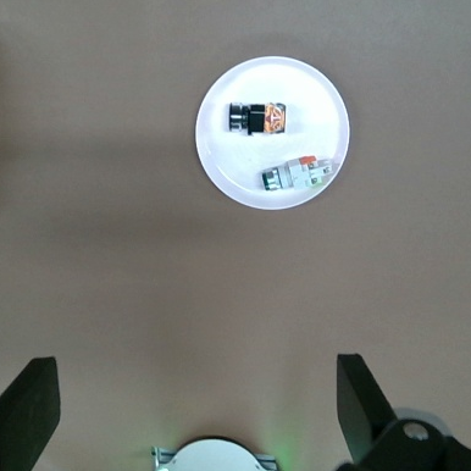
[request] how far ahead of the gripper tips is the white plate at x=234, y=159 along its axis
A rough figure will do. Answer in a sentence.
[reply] Along the gripper's pointing direction, the white plate at x=234, y=159 lies ahead of the fingertips by 44 centimeters.
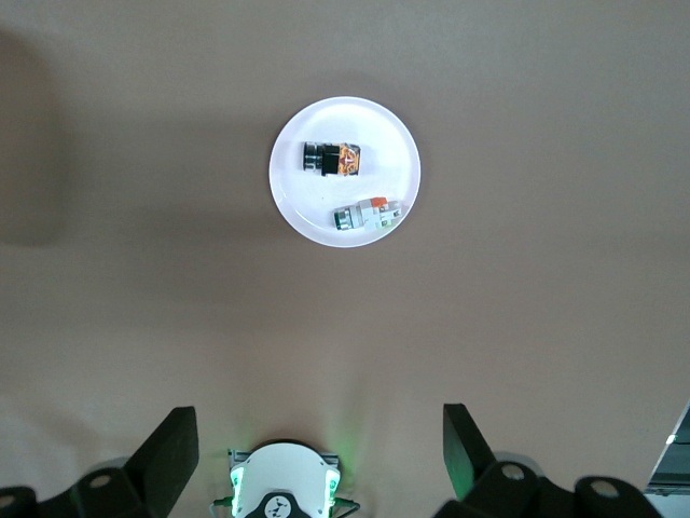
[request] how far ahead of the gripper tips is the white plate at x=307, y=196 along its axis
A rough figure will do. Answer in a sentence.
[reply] Along the gripper's pointing direction, the white plate at x=307, y=196 lies ahead of the fingertips by 38 centimeters.
